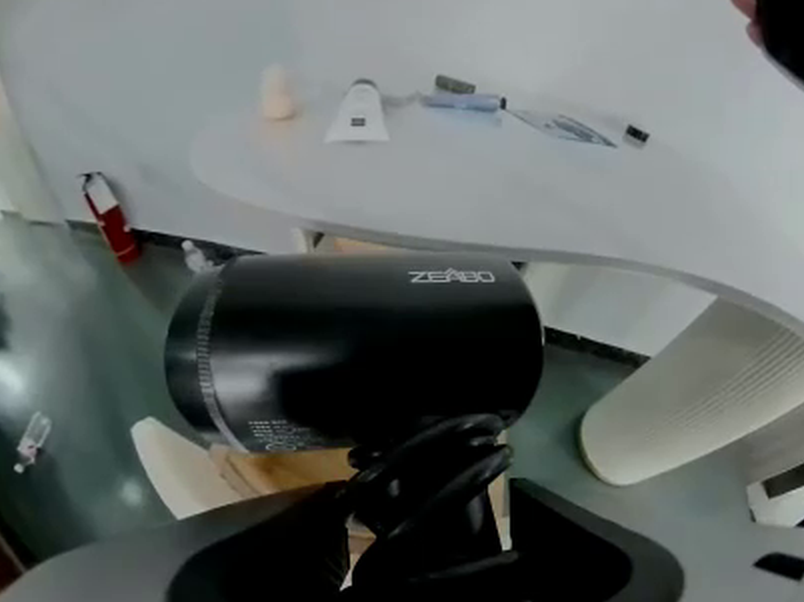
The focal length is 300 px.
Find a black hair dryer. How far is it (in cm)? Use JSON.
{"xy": [361, 347], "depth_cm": 9.5}
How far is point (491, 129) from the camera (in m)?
0.308
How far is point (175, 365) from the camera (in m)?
0.089
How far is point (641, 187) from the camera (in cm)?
29.4
